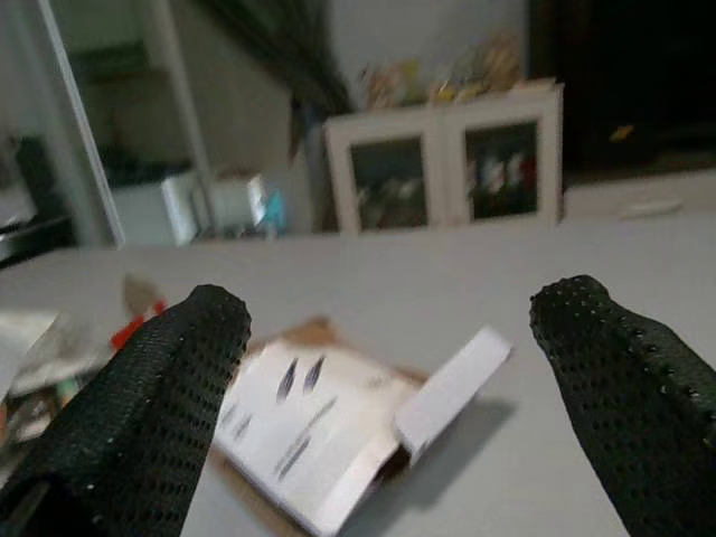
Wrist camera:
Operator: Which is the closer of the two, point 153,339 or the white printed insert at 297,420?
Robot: point 153,339
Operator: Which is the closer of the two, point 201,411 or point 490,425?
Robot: point 201,411
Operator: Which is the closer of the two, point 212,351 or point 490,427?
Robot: point 212,351
